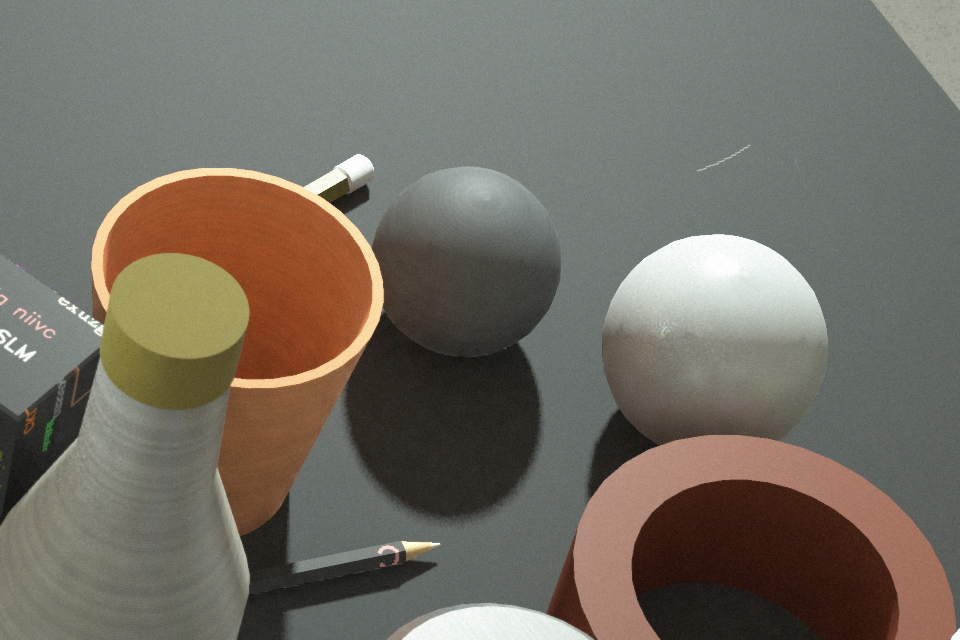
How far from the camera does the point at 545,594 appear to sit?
41.23 inches

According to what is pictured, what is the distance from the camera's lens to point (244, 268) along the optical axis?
1.04 meters

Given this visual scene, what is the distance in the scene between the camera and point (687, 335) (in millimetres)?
1047

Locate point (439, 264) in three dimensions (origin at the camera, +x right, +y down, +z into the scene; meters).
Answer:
(-0.012, -0.016, 1.061)

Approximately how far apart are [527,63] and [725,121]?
67 mm

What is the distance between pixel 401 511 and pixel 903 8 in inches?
60.32

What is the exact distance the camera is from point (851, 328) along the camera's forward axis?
45.01 inches

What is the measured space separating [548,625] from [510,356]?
8.54 inches

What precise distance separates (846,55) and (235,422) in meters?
0.33

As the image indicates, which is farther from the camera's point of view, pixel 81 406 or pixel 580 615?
pixel 580 615

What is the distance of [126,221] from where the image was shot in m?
1.00

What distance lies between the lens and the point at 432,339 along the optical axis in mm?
1075

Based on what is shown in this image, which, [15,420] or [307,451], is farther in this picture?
[307,451]

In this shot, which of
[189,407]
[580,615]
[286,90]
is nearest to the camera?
[189,407]

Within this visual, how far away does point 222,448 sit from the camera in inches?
39.04

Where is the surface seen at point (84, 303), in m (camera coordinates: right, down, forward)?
(-0.117, -0.005, 1.084)

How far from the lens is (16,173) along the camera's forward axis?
1.11 m

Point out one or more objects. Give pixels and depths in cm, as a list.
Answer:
- ball (714, 342): 104.6 cm
